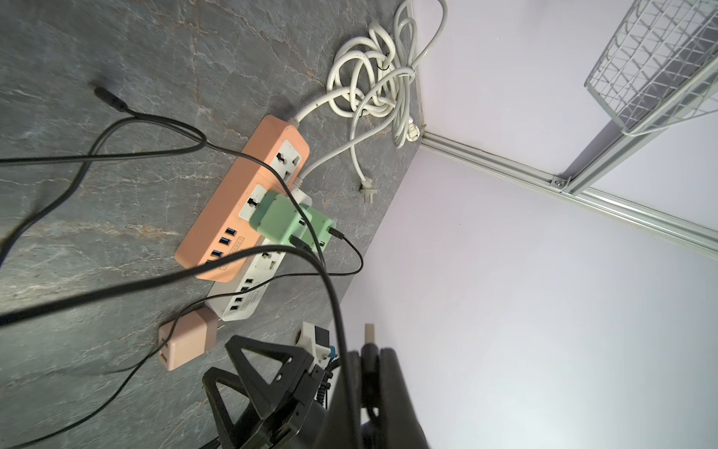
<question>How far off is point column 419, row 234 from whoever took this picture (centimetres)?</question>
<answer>About 73.5 cm.</answer>
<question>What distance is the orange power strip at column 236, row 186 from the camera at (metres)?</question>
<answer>Estimated at 0.235 m.</answer>
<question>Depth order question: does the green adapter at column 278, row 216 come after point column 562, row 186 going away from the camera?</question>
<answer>nope</answer>
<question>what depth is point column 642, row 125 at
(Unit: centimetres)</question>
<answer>I'd say 22.2 cm.</answer>
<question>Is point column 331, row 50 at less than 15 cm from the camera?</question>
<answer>nope</answer>
